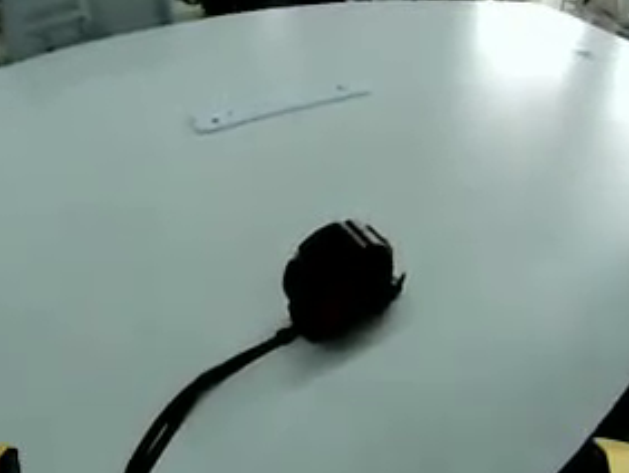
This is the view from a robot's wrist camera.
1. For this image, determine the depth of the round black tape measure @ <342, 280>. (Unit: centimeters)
35.0 centimeters.
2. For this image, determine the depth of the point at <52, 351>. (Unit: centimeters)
34.3 centimeters.
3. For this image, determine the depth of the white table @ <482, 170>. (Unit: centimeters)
55.8 centimeters.
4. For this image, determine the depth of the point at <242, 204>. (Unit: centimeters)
49.3 centimeters.
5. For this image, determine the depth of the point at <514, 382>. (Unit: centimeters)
33.4 centimeters.
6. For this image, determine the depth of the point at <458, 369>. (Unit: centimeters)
34.6 centimeters.
